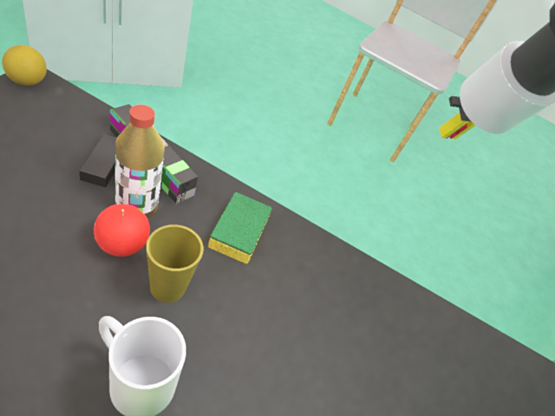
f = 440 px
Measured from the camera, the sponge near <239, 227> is 66.8 cm away.
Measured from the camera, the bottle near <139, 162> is 57.2 cm away.
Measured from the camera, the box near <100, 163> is 68.3 cm away.
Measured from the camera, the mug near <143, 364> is 52.9 cm away.
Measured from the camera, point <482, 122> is 46.0 cm away.
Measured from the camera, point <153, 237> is 54.3 cm away.
